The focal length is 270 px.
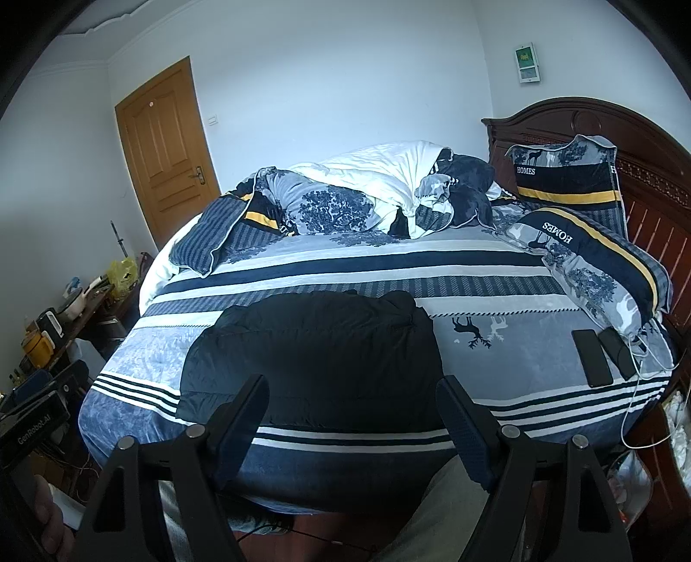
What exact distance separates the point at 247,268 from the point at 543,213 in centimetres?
122.0

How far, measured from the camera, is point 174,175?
1.908 metres

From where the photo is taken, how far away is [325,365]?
1.451ft

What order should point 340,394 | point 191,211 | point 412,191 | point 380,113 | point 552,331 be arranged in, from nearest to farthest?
point 340,394, point 552,331, point 412,191, point 380,113, point 191,211

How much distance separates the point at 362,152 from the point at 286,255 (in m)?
0.722

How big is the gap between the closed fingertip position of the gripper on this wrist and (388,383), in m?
0.321

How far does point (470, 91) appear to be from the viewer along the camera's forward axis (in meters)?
1.508

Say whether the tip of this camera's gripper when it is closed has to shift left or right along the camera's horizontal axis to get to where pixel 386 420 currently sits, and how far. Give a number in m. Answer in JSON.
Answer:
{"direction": "right", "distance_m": 0.060}

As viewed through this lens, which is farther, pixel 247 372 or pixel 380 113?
pixel 380 113

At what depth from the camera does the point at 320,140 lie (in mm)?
1841

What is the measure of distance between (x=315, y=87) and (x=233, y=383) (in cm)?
216.3

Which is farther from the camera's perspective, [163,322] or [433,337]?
[163,322]

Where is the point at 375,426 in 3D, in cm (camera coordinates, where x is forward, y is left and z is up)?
(41.2, -4.3, -20.7)

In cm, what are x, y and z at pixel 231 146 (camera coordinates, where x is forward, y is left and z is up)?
(181.9, 101.4, 134.9)

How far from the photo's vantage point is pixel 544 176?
89.0 centimetres

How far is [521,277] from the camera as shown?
688 mm

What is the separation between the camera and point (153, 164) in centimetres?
179.9

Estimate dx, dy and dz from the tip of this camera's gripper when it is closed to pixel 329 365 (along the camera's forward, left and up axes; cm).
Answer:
(31.3, 3.5, -6.9)

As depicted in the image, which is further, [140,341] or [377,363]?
[140,341]

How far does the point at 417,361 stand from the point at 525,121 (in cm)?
183.3

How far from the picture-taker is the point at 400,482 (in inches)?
14.04

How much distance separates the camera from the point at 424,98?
1.601 meters

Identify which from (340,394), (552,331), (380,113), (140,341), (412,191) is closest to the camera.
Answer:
(340,394)

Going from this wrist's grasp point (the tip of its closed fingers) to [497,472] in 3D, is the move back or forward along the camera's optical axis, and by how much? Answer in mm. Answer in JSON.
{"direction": "back", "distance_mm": 64}

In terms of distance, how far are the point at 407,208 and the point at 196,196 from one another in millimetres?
2096

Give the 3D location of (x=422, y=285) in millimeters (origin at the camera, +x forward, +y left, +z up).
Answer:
(731, -205, 52)

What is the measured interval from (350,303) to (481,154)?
2176mm
